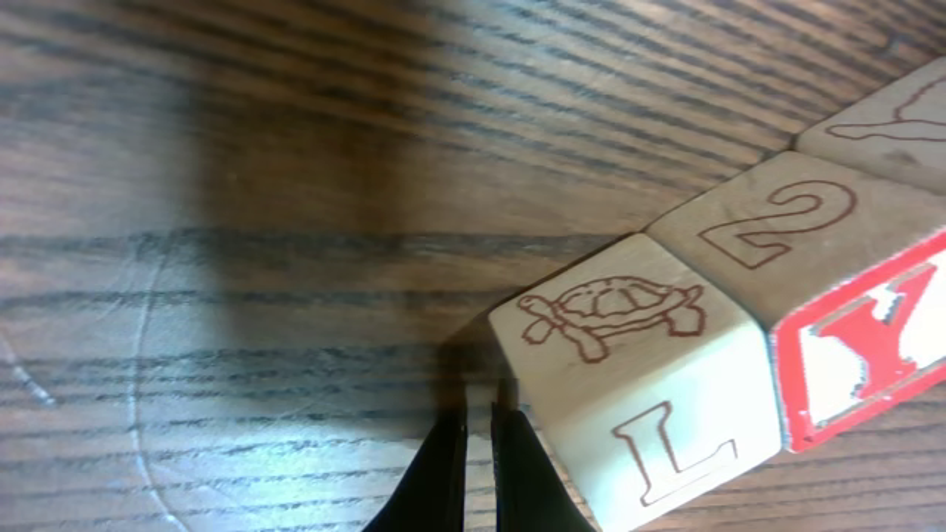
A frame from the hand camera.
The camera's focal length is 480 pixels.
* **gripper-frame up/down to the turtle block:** up: 0.030 m
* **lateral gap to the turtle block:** right: 0.023 m
